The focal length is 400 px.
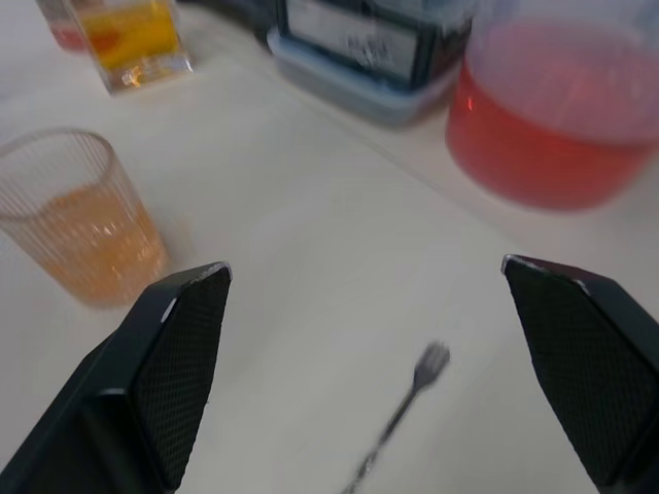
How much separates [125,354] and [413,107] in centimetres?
35.7

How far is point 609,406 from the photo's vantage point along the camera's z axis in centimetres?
6.6

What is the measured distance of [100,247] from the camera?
226mm

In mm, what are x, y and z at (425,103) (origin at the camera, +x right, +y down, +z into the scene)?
(90, -132, 377)

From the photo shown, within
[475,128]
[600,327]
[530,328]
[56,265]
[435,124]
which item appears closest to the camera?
[600,327]

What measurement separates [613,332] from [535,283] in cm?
2.5

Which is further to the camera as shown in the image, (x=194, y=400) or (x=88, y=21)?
(x=88, y=21)

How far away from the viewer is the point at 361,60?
36.2cm

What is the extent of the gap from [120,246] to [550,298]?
0.229 m

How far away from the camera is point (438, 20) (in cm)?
31.5

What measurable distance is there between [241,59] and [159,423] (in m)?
0.449

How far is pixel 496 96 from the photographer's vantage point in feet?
0.908

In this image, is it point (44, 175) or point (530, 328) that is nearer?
point (530, 328)

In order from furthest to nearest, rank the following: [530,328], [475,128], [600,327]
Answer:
[475,128], [530,328], [600,327]

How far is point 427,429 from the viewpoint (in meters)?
0.224

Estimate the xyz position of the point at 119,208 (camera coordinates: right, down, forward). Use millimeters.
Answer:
(-118, -20, 225)

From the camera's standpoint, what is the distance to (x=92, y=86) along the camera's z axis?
1.322ft

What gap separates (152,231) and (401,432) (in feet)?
0.655

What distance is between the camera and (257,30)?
1.416 feet

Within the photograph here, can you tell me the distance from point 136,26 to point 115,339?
16.02 inches

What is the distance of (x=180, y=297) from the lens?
0.072 meters

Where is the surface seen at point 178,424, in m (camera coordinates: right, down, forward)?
(-0.026, 0.031, 0.070)
